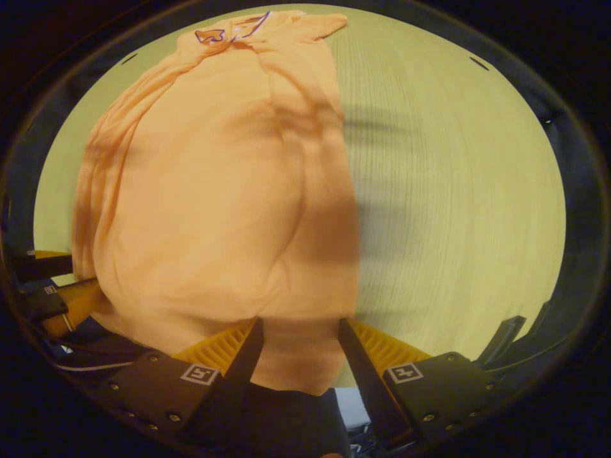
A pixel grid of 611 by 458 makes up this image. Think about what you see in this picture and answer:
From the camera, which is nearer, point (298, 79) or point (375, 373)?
point (375, 373)

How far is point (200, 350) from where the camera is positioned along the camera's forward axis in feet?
0.27

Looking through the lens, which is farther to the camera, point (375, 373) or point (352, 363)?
point (352, 363)

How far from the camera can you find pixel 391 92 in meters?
0.12

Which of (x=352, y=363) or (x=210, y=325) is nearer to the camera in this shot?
(x=352, y=363)

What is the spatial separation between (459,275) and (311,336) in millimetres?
120

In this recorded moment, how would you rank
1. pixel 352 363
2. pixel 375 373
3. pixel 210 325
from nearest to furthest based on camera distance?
pixel 375 373, pixel 352 363, pixel 210 325

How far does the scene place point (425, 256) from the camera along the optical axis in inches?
4.65

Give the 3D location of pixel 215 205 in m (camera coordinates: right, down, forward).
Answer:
(-0.052, -0.016, 0.110)

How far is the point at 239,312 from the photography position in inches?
4.58

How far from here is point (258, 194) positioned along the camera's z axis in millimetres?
109

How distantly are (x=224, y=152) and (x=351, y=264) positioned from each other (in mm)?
109

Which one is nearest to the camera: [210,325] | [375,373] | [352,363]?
[375,373]

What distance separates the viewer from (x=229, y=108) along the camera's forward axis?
0.11 metres

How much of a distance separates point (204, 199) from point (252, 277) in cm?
6.0

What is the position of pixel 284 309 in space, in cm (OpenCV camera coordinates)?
(-1.3, 5.6, 11.7)

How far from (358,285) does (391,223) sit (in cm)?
4.8

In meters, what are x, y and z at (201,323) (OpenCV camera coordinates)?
(-0.073, 0.075, 0.116)

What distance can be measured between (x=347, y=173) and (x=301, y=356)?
0.474 ft

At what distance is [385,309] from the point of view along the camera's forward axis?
0.12 m

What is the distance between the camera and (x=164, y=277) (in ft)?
0.36

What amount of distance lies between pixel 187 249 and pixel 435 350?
0.700 ft

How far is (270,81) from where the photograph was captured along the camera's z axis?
111mm
